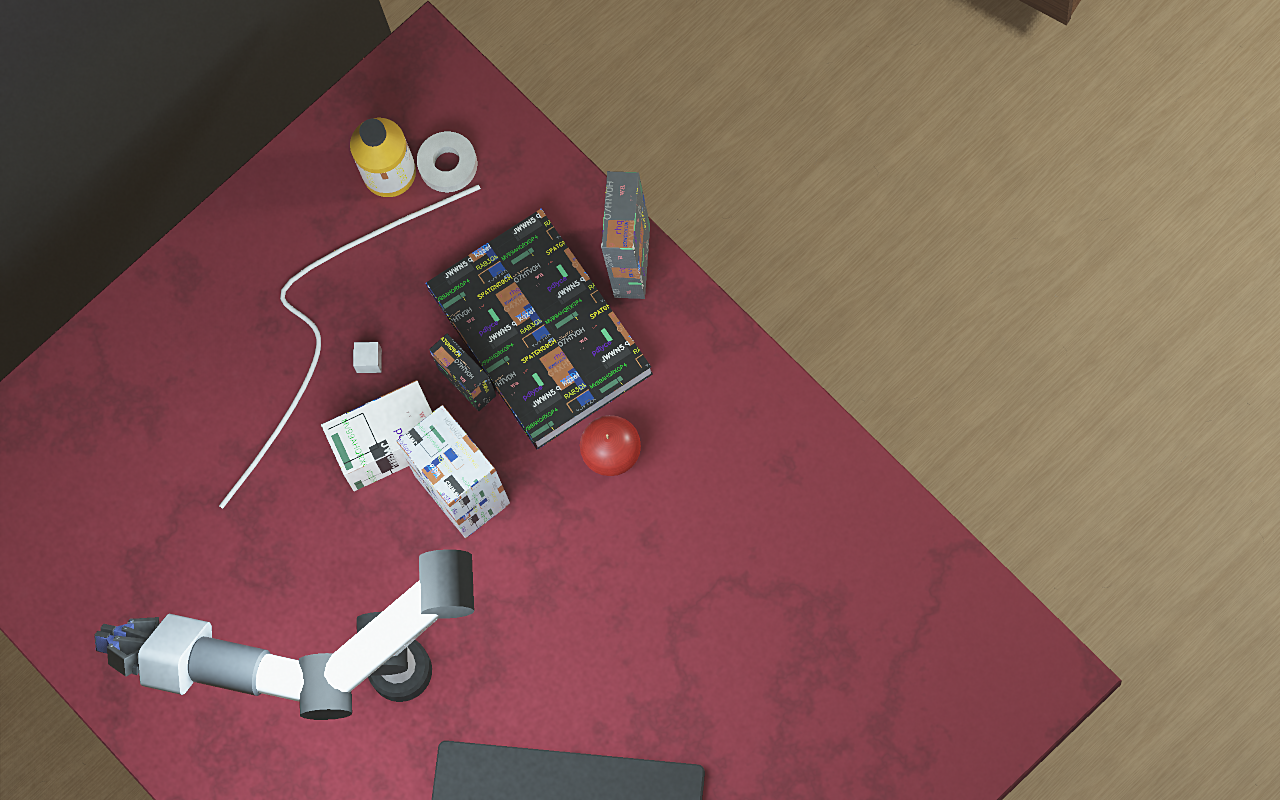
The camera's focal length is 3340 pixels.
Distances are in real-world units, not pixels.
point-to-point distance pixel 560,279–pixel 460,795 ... 2.0 feet
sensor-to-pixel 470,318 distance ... 12.8 feet
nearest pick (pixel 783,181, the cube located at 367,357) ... The cube located at 367,357
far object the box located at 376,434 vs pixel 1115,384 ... Pixel 1115,384
